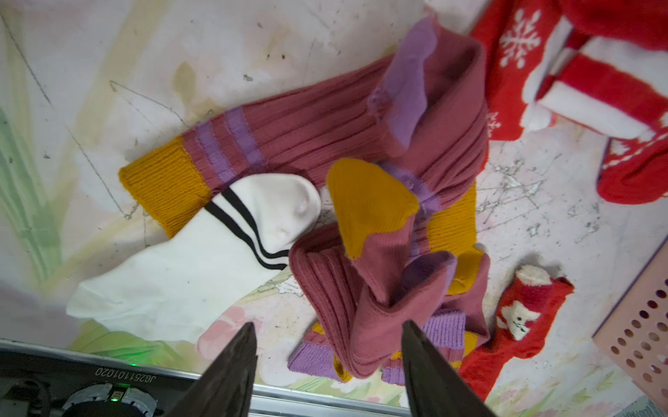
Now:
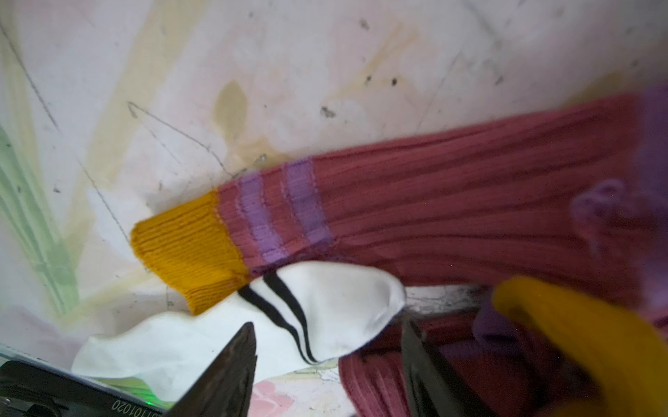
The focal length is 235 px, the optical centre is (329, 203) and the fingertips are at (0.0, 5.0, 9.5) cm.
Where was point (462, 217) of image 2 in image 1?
[333, 129]
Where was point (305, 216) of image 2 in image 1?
[243, 142]
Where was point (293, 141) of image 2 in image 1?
[229, 98]
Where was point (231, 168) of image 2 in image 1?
[189, 122]
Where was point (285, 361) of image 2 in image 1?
[247, 274]
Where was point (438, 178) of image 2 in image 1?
[315, 107]
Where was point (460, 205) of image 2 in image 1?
[330, 123]
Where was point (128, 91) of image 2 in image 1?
[110, 73]
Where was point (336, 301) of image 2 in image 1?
[272, 200]
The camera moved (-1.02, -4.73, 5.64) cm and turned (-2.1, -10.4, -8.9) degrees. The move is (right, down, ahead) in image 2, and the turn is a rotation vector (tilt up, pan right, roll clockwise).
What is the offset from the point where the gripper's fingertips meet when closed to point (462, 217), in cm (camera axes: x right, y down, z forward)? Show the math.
Match in image 1: (333, 129)
Lens distortion: small, but non-square pixels can throw off triangulation
Depth by eye ≈ 7.9 cm
Right of the camera = (x − centre x) × depth / focal length = (462 − 329) × 7.9 / 235 = 4.5 cm
Down from the camera = (y − centre y) × depth / focal length = (217 − 203) × 7.9 / 235 = 0.5 cm
Offset = (right, down, depth) − fingertips = (4.5, 0.5, 7.9) − (0.0, 5.0, 9.5) = (4.5, -4.5, -1.6) cm
Would the fingertips close on that exact spot? no
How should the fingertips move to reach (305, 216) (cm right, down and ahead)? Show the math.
Match in image 1: (243, 142)
Lens distortion: small, but non-square pixels can throw off triangulation
Depth by eye ≈ 8.4 cm
Right of the camera = (x − centre x) × depth / focal length = (305 − 329) × 8.4 / 235 = -0.9 cm
Down from the camera = (y − centre y) × depth / focal length = (216 − 203) × 8.4 / 235 = 0.5 cm
Offset = (right, down, depth) − fingertips = (-0.9, 0.5, 8.4) − (0.0, 5.0, 9.5) = (-0.9, -4.5, -1.1) cm
Would the fingertips close on that exact spot? no
